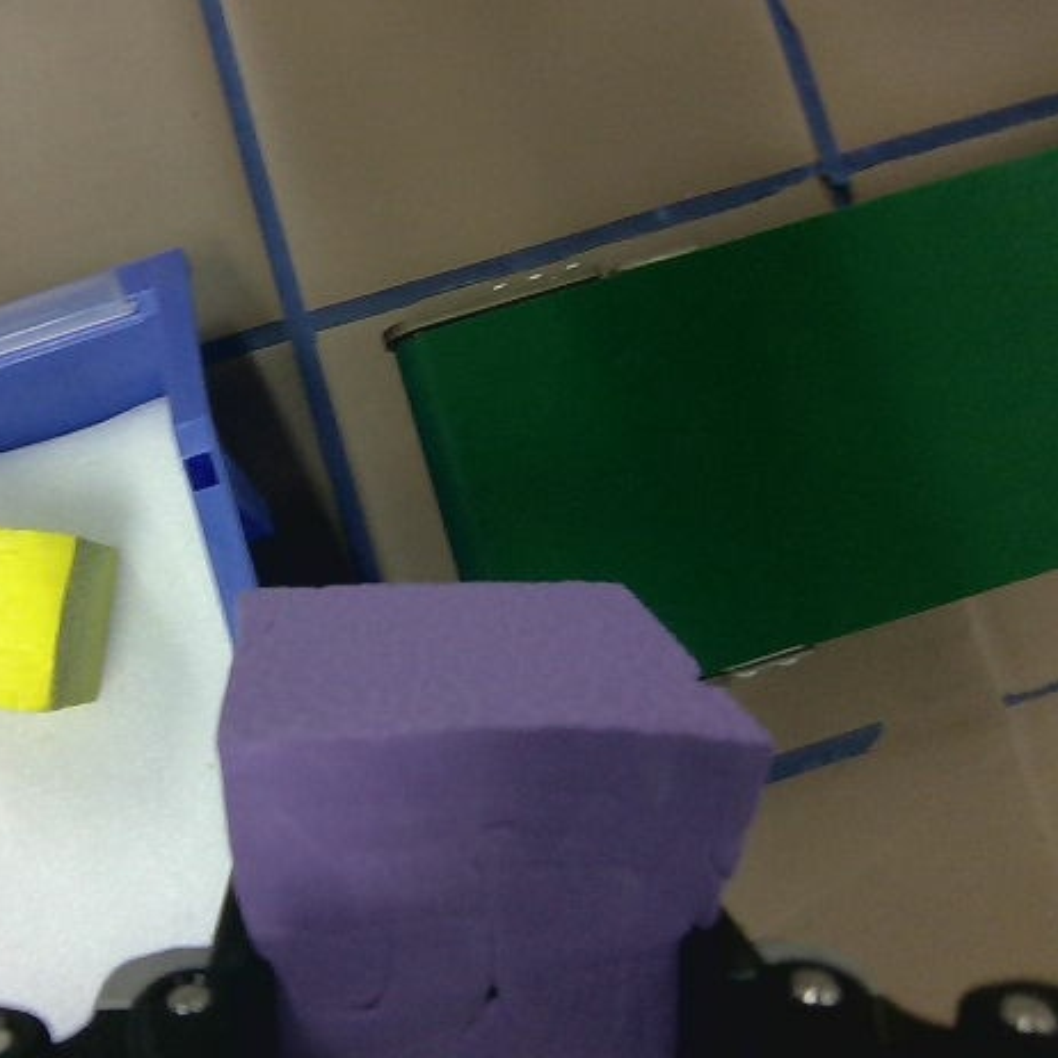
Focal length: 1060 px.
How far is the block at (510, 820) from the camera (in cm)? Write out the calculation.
True size ≈ 5.8 cm
Endpoints: (229, 820), (750, 820)
Size in pixels = 750 - 229 = 521 px
Depth = focal length · true size / size in pixels = 1060 · 5.8 / 521 = 11.8 cm
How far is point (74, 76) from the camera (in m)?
0.480
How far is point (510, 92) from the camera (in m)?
0.473
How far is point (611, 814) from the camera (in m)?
0.117
